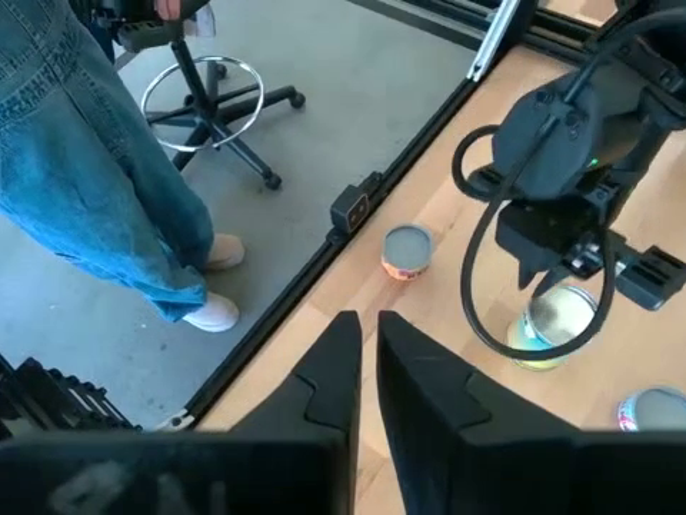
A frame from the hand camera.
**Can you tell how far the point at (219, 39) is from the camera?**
about 2.06 m

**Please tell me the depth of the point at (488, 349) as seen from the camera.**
about 0.55 m

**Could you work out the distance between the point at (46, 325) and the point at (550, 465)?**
about 1.76 m

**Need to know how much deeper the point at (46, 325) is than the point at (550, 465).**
about 1.43 m

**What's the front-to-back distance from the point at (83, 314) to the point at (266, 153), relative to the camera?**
about 0.25 m

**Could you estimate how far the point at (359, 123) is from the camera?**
about 1.78 m

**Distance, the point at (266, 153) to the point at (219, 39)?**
about 0.73 m

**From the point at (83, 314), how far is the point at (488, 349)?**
about 1.40 m

